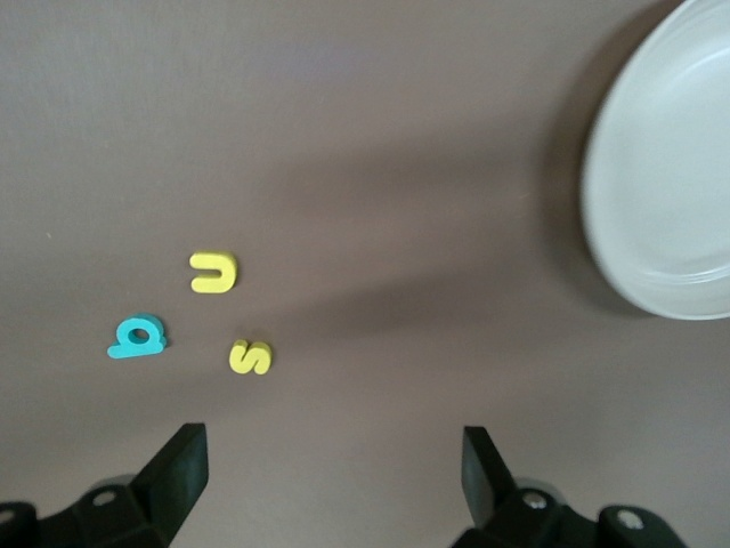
Lining up with the plate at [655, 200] — what's the left/right and up/down move for the gripper?
A) 18.7 cm to the right and 9.3 cm up
B) 18.7 cm to the right and 9.3 cm down
C) 18.7 cm to the left and 9.3 cm down
D) 18.7 cm to the left and 9.3 cm up
A
please estimate depth for the plate
A) 52.9 cm
B) 26.6 cm
B
